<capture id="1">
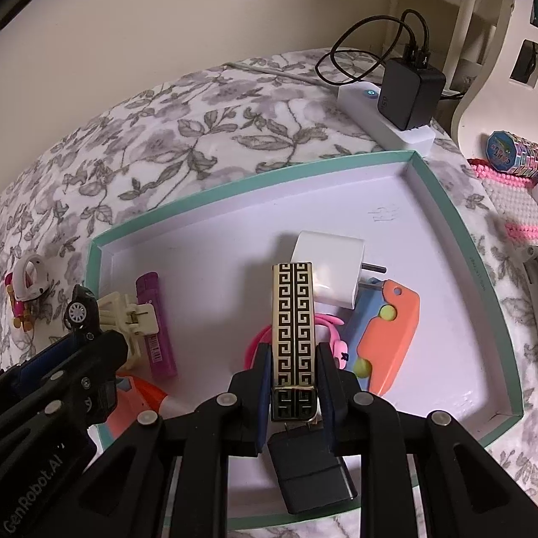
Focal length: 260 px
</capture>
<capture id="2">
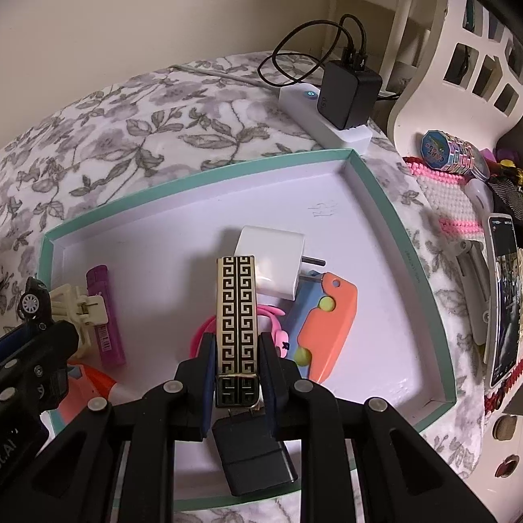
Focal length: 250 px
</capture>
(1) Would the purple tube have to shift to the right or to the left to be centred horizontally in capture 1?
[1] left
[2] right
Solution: [2]
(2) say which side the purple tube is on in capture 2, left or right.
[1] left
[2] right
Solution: [1]
